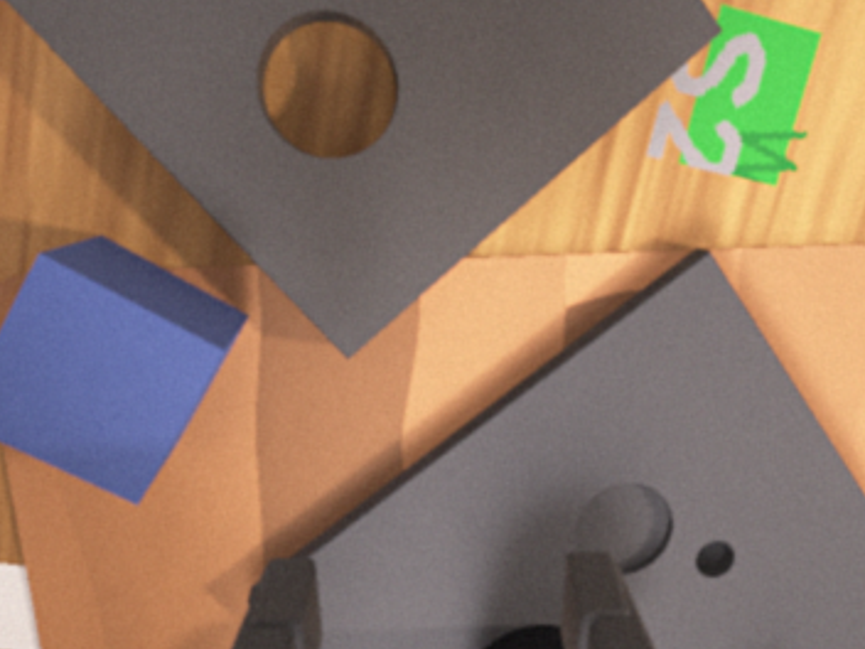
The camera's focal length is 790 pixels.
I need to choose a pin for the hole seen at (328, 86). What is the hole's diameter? About 0.032 m
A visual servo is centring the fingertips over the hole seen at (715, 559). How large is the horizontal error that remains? About 0.095 m
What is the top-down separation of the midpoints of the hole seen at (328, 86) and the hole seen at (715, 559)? About 0.170 m
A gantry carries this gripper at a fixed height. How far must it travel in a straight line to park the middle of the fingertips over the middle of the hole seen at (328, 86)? About 0.098 m
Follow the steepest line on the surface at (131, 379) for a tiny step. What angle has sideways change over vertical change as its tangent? About 90 deg
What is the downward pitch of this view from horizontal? About 78 deg
